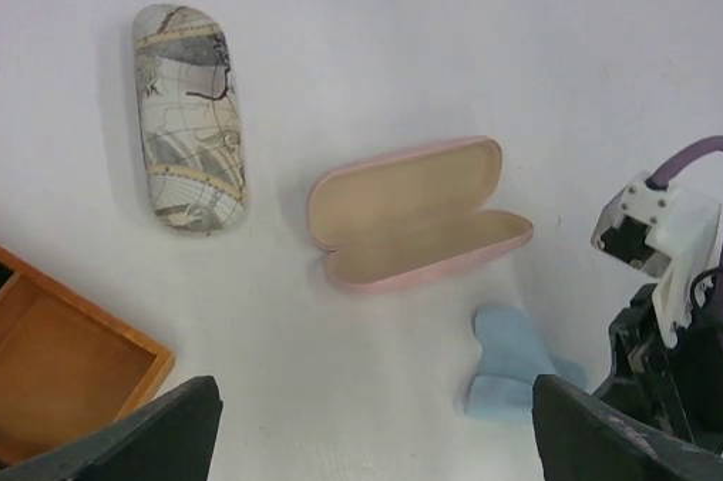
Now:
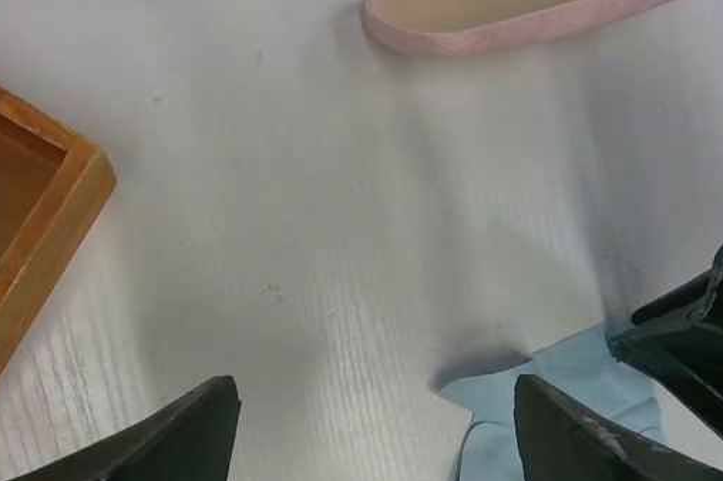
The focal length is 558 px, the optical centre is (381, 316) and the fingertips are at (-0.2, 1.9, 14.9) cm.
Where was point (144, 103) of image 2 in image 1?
[194, 319]
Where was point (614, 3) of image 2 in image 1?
[470, 259]
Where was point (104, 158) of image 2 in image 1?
[174, 356]
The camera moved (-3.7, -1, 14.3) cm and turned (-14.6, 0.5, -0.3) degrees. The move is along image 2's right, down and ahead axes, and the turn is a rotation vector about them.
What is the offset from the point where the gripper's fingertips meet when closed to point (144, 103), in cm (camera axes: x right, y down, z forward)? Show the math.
In image 1: (194, 319)
Lens distortion: small
With the camera's turn undone = (194, 319) rotated by (14.6, -0.5, 0.3) degrees = (183, 173)
Disparity in y = 173 - 103 = 70 px
Pixels from centre = 173 - 316 = -143 px
Depth = (focal length · move down - pixels from centre · move ahead) / disparity = (558 · (-1) - (-143) · 14.3) / 70 = (-558 - (-2044.9)) / 70 = 1486.9 / 70 = 21.2 cm
Right of the camera ≈ -9.1 cm
Down from the camera ≈ -8.2 cm
Offset = (right, down, depth) - fingertips = (-9.1, -8.2, 21.2) - (-0.2, 1.9, 14.9) = (-8.9, -10.1, 6.3) cm
Between the fingers? no
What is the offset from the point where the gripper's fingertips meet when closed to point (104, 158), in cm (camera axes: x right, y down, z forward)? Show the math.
In image 1: (174, 356)
Lens distortion: small
With the camera's turn undone = (174, 356) rotated by (14.6, -0.5, 0.3) degrees = (165, 211)
Disparity in x = 165 - 104 = 61 px
Pixels from centre = 165 - 381 = -216 px
Depth = (focal length · move right - pixels from centre · move ahead) / disparity = (558 · (-3.7) - (-216) · 14.3) / 61 = (-2064.6 - (-3088.8)) / 61 = 1024.2 / 61 = 16.8 cm
Right of the camera = (x - centre x) · depth / focal length = (104 - 381) · 16.8 / 558 = -8.3 cm
Down from the camera = (y - centre y) · depth / focal length = (158 - 316) · 16.8 / 558 = -4.8 cm
Offset = (right, down, depth) - fingertips = (-8.3, -4.8, 16.8) - (-0.2, 1.9, 14.9) = (-8.1, -6.7, 1.9) cm
Between the fingers? no
